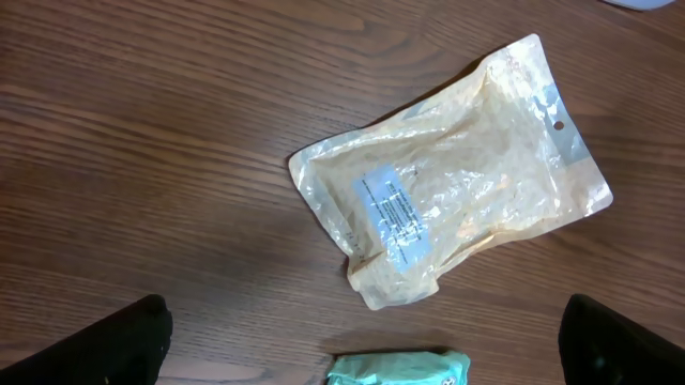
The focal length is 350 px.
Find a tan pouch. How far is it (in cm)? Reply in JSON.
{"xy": [450, 209], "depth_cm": 26.4}
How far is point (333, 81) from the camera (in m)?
0.270
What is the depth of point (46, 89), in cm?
22.8
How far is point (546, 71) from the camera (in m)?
0.285
